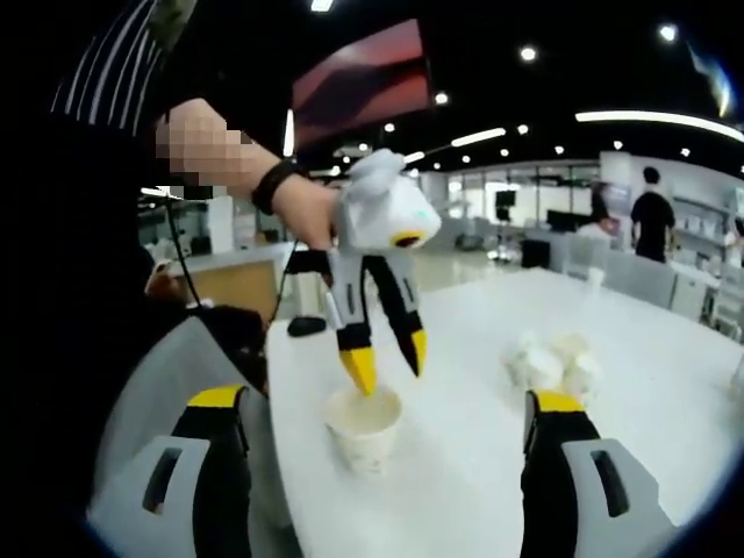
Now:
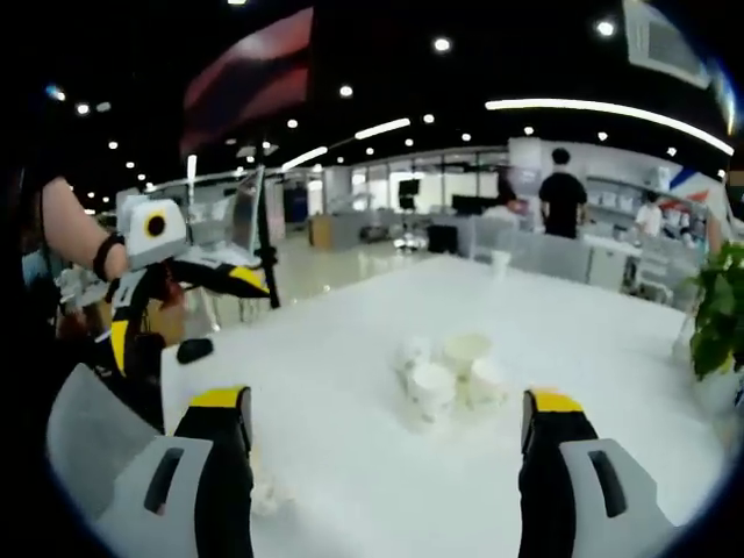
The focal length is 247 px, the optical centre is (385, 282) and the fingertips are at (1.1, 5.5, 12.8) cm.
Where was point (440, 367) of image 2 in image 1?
[552, 356]
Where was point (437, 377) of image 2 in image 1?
[550, 362]
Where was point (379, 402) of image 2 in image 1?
[488, 389]
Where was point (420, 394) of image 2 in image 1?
[531, 379]
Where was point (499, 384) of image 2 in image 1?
[596, 376]
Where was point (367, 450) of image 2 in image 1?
[478, 426]
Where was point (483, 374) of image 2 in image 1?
[585, 368]
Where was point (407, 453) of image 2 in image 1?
[512, 432]
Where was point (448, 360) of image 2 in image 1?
[555, 354]
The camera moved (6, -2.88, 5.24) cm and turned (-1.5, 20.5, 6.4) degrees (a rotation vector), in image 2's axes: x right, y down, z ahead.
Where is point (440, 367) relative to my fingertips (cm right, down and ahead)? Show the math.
Match in image 1: (552, 356)
Lens distortion: too large to triangulate
Estimated depth ≈ 28.4 cm
Right of the camera ≈ 6.7 cm
Down from the camera ≈ 10.4 cm
From the fingertips = (right, down, depth) - fingertips = (6.7, 10.4, 28.4) - (1.1, 5.5, 12.8) = (5.6, 4.9, 15.6) cm
Would closing now pinch that exact spot? no
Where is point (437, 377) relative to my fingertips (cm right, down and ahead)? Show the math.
Match in image 1: (550, 362)
Lens distortion: too large to triangulate
Estimated depth ≈ 26.7 cm
Right of the camera ≈ 6.1 cm
Down from the camera ≈ 10.9 cm
From the fingertips = (right, down, depth) - fingertips = (6.1, 10.9, 26.7) - (1.1, 5.5, 12.8) = (5.0, 5.4, 13.9) cm
Would closing now pinch that exact spot? no
